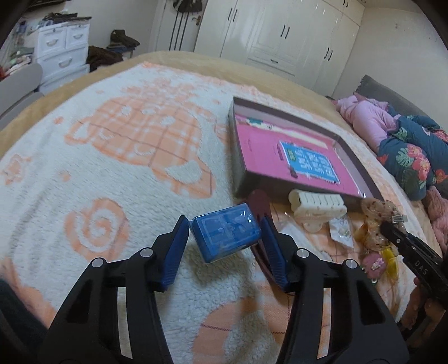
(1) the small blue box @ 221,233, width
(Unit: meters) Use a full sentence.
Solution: The breadth of the small blue box @ 221,233 is about 0.029 m.
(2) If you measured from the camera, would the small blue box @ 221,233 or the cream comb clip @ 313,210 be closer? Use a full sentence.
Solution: Between the small blue box @ 221,233 and the cream comb clip @ 313,210, the one closer to the camera is the small blue box.
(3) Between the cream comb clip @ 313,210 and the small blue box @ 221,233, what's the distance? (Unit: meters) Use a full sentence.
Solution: distance from the cream comb clip @ 313,210 to the small blue box @ 221,233 is roughly 0.112 m
